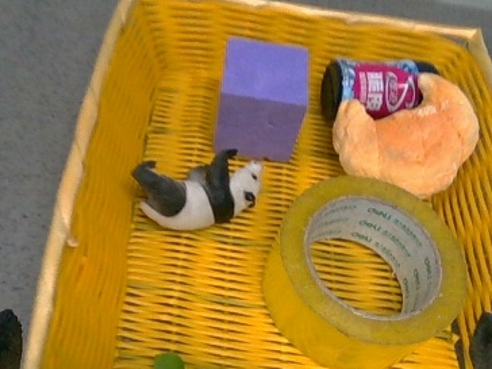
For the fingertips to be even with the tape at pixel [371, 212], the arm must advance 9 in.
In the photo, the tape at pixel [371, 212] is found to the right of the gripper.
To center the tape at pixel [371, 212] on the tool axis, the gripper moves 4 in right and 4 in down.
